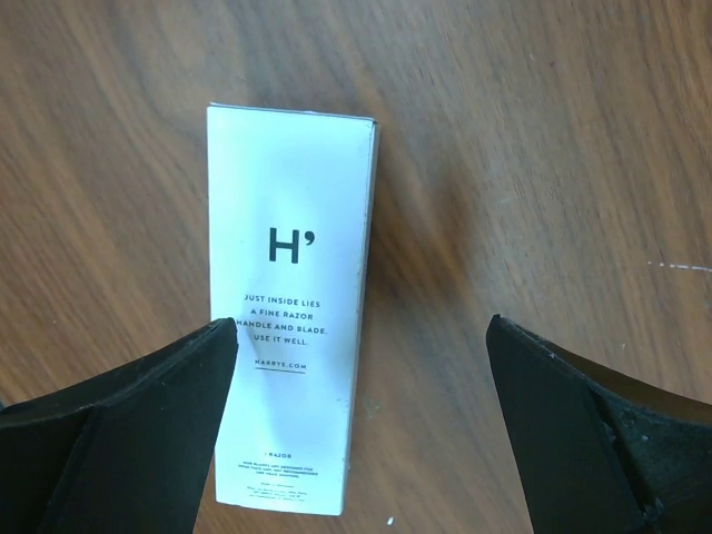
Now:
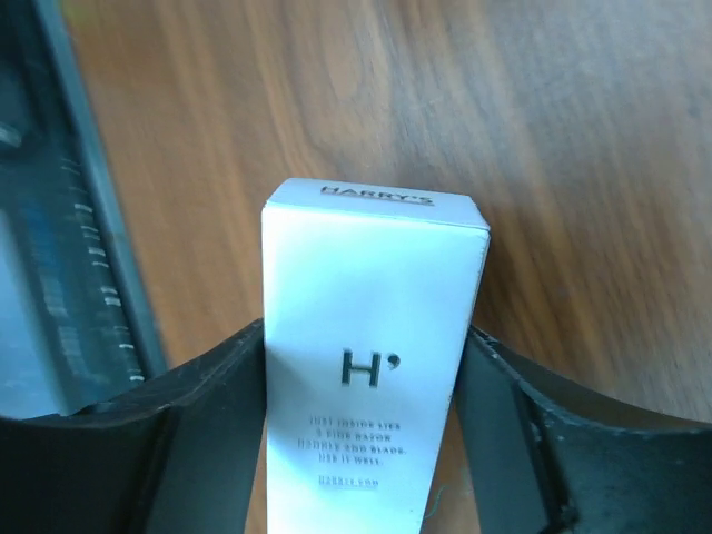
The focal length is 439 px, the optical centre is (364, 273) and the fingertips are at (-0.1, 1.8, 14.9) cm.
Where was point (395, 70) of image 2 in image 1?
[247, 40]
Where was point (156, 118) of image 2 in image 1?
out of view
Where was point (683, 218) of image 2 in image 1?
[498, 156]
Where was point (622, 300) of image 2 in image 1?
[464, 223]
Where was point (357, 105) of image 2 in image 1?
[208, 74]
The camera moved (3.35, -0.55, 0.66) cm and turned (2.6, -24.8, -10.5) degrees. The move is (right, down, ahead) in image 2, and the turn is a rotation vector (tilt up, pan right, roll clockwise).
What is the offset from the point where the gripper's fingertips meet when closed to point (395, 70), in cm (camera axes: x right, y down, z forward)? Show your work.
Match in image 1: (247, 40)
Lens distortion: small
Corrected for the turn = (247, 40) rotated by (-2.6, 24.8, 10.5) degrees = (482, 65)
Parallax in x = 482 - 395 = 87 px
Pixels from centre = 482 - 364 = 118 px
Depth = (focal length * move right - pixels from centre * move ahead) / parallax = (439 * 3.35 - 118 * 0.66) / 87 = (1470.65 - 77.88) / 87 = 1392.77 / 87 = 16.0 cm
Right of the camera = (x - centre x) * depth / focal length = (395 - 364) * 16.0 / 439 = 1.1 cm
Down from the camera = (y - centre y) * depth / focal length = (70 - 273) * 16.0 / 439 = -7.4 cm
Offset = (right, down, depth) - fingertips = (1.1, -7.4, 16.0) - (-0.1, 1.8, 14.9) = (1.2, -9.2, 1.1) cm
Between the fingers? no
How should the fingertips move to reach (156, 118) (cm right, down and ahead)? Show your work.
Match in image 1: out of view, so can't triangulate
Depth by eye ≈ 23.5 cm
Right of the camera ≈ -11.3 cm
Down from the camera ≈ -8.4 cm
Offset = (right, down, depth) - fingertips = (-11.3, -8.4, 23.5) - (-0.1, 1.8, 14.9) = (-11.2, -10.2, 8.6) cm
Between the fingers? no
